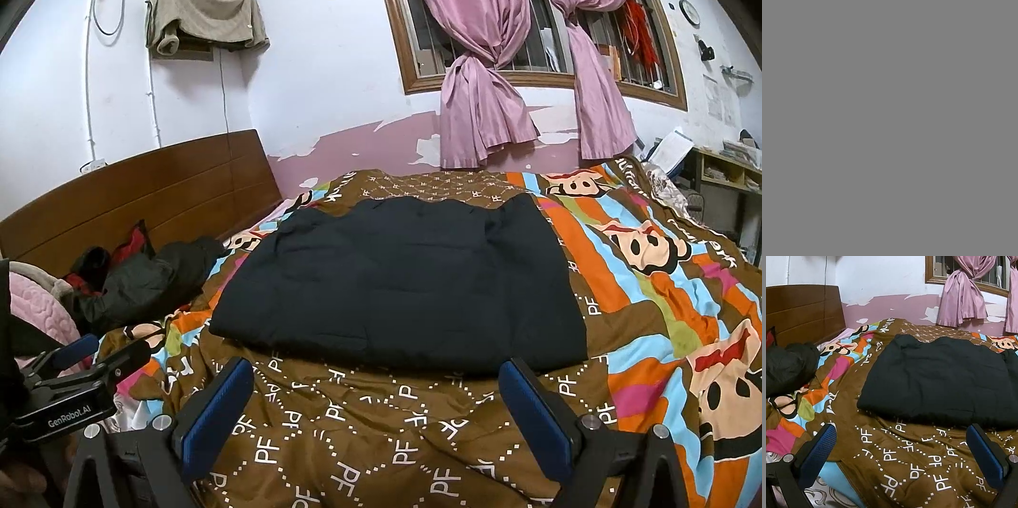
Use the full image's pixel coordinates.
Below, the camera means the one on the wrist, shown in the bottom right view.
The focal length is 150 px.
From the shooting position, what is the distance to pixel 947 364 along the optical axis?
1.193ft

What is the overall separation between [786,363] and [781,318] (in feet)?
1.603

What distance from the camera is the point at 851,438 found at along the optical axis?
12.11 inches

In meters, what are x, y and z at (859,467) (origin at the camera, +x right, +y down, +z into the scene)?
(-0.056, 0.143, 0.228)

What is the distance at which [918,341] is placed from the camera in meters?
0.467

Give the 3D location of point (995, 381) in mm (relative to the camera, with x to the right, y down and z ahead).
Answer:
(266, -1, 331)

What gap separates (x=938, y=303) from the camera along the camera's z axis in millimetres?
1276

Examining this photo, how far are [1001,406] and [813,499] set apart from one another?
1.454 feet

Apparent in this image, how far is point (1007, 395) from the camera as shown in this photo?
31.4cm

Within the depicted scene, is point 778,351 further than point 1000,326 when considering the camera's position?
No

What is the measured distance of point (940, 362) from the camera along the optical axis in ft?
1.213

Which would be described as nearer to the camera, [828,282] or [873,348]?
[873,348]

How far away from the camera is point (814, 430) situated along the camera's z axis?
342mm

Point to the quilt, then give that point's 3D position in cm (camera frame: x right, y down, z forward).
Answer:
(923, 462), at (6.3, 16.4, 27.5)

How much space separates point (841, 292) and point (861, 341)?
81.7cm

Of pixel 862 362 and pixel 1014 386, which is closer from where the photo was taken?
pixel 1014 386

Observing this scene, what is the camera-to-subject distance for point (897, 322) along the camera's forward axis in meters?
1.145

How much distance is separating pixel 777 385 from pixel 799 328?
2.088 ft
